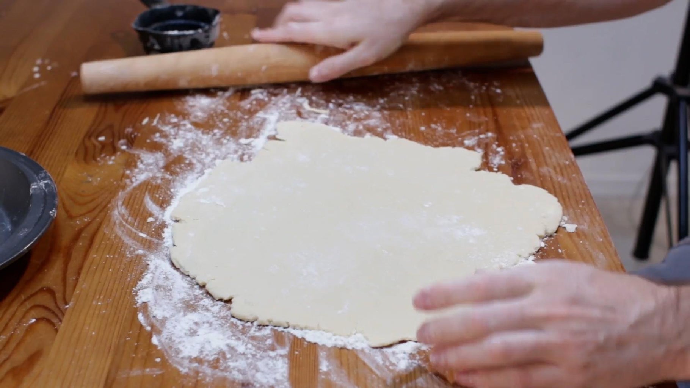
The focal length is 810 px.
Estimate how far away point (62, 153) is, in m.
0.78
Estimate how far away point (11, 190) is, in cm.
69.1
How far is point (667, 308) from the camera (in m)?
0.57
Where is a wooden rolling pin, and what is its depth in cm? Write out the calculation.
Pixel: (297, 60)
Endpoints: (83, 78), (542, 43)
Apparent span = √((542 - 83)² + (78 - 43)²) = 460 px
Actual span ≈ 49.0 cm
Distance = focal length · actual span / apparent span = 810 · 49.0 / 460 = 86.3 cm
